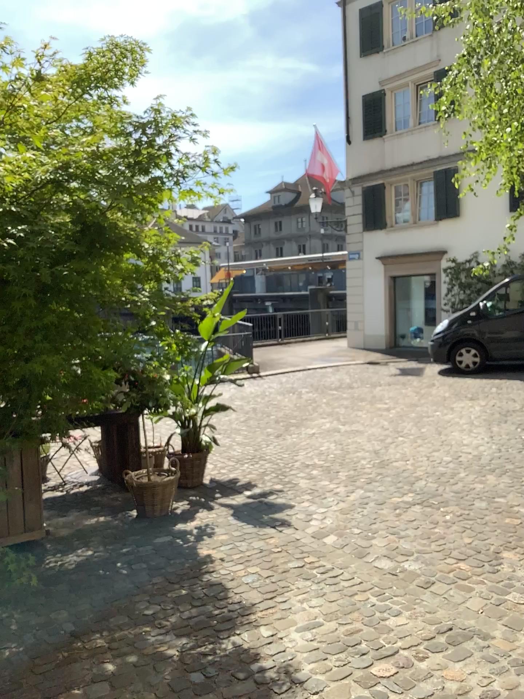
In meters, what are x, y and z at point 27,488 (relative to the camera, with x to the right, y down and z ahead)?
(-1.57, 0.94, 3.92)

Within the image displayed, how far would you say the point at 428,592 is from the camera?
10.0 feet

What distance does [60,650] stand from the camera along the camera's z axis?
8.64 ft

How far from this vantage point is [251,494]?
4.86 metres

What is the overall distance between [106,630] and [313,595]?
106cm

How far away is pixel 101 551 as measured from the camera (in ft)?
12.5

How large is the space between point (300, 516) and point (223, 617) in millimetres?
1487

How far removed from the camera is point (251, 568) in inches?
137

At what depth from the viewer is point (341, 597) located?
3.05 m

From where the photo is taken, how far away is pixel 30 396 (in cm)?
290

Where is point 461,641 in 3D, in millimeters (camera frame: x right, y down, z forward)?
(875, 1298, 2592)

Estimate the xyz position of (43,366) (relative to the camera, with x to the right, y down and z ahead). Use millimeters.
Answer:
(-1034, 87, 2766)

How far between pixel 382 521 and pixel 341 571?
817 mm

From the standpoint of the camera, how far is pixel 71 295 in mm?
2850

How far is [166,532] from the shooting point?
13.5 feet
